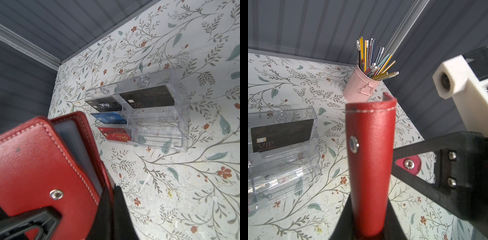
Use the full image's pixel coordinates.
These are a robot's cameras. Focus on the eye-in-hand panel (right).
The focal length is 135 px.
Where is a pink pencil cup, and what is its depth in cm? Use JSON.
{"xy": [362, 88], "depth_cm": 41.0}
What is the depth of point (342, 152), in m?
0.342
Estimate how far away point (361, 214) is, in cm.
6.1
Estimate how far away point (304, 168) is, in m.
0.275
